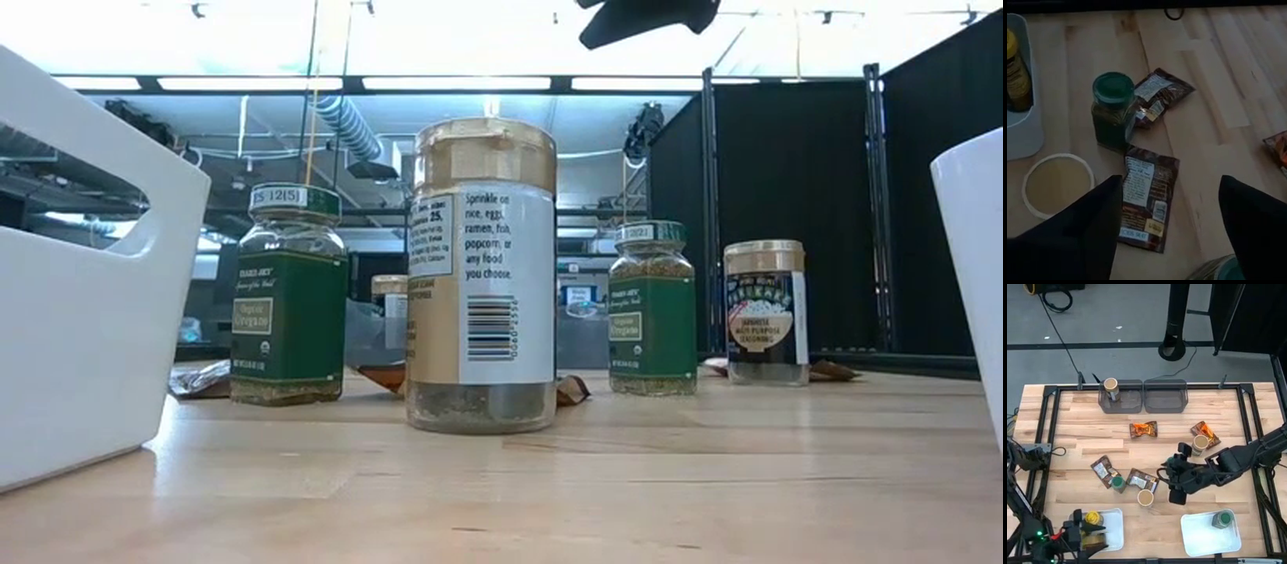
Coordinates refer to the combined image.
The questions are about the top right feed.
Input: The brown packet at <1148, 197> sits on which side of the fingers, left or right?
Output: left
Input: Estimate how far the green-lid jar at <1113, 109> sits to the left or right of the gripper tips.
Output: left: 51mm
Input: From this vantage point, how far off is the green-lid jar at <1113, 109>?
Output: 271mm
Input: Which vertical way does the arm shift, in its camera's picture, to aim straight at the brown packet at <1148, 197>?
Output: down
